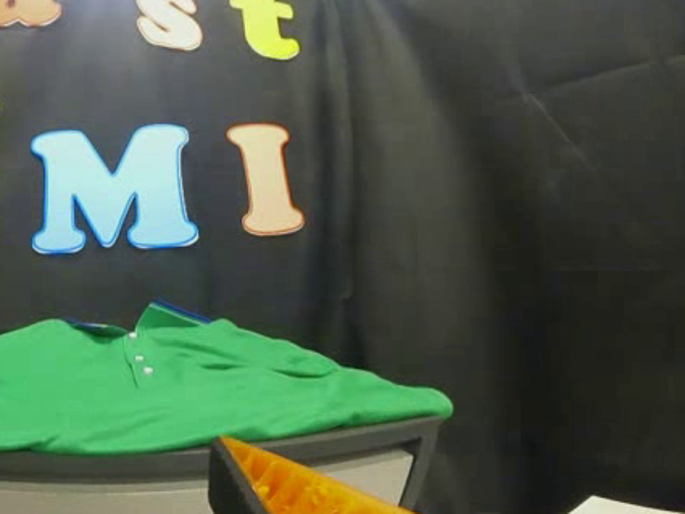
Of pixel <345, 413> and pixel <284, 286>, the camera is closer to pixel <345, 413>.
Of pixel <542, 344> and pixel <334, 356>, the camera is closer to pixel <542, 344>.
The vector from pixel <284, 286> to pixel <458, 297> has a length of 38.9 centimeters.
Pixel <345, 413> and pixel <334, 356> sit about 87.4 centimeters from each other.
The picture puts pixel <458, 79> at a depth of 111.4 centimeters.
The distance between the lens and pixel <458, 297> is 109.4 centimeters.
